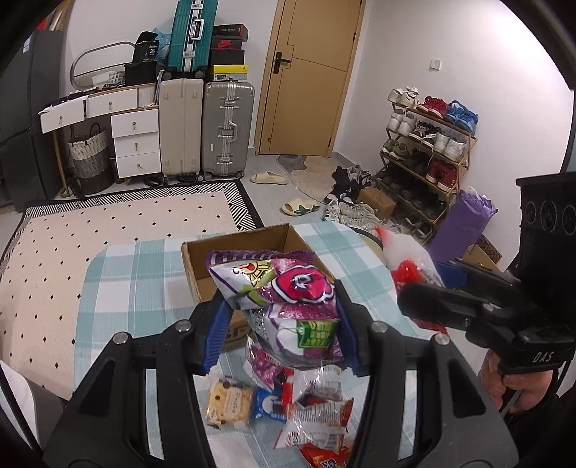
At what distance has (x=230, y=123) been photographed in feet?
4.726

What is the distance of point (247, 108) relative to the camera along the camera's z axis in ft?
4.662

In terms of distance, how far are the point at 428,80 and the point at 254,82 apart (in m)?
1.623

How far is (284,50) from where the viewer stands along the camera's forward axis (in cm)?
165.5

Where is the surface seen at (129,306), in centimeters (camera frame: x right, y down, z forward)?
(-29.9, 15.5, 33.7)

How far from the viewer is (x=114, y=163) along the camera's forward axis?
4.351 ft

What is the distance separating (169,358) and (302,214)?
1480 millimetres

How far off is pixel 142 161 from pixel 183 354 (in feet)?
5.630

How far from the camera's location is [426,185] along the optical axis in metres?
1.512

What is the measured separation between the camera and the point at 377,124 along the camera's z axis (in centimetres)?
199.1

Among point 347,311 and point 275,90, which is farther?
point 275,90

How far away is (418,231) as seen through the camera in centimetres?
147.8

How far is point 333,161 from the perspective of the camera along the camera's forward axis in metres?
2.576

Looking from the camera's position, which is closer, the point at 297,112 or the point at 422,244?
the point at 422,244

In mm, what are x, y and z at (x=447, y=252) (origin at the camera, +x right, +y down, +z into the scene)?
(1133, 176, 1204)

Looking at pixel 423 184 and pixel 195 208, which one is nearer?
pixel 195 208

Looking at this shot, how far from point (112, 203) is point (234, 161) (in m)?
0.991
